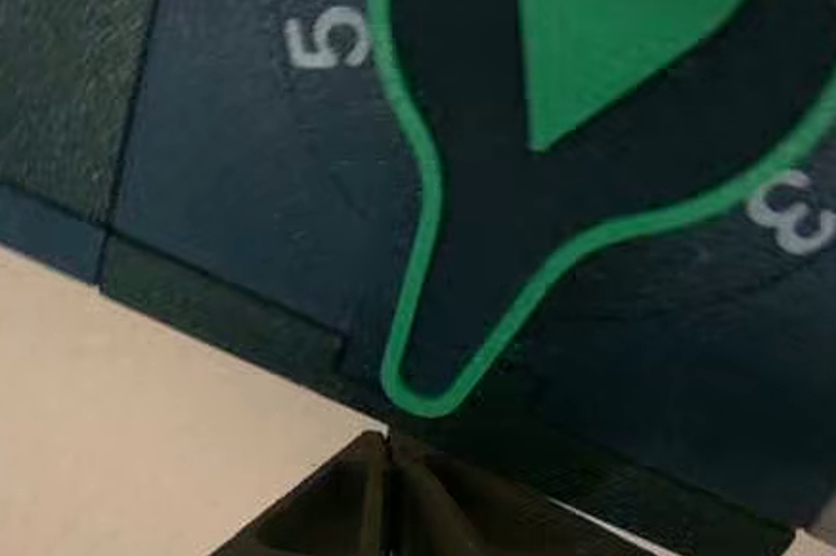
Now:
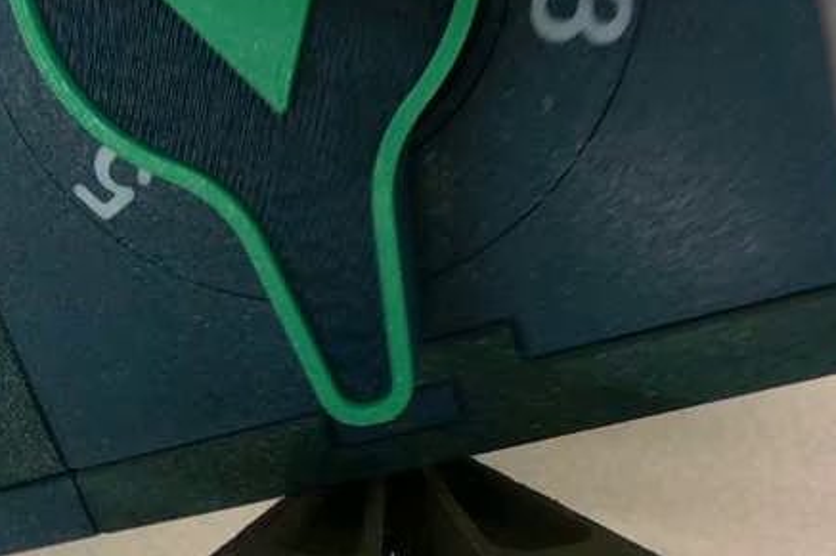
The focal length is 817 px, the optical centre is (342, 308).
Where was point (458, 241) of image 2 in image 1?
moved
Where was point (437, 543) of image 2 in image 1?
on the gripper
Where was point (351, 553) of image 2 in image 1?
on the gripper
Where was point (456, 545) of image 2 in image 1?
on the gripper
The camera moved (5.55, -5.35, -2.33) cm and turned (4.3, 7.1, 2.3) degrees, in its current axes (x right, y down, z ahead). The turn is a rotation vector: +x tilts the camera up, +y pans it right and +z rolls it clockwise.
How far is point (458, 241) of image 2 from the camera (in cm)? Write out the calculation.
Match in image 1: it moved, so can't triangulate
Estimated depth ≈ 9.4 cm
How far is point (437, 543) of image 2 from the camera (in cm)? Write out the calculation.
Match in image 1: it moves with the camera, so can't triangulate
Estimated depth ≈ 10.3 cm
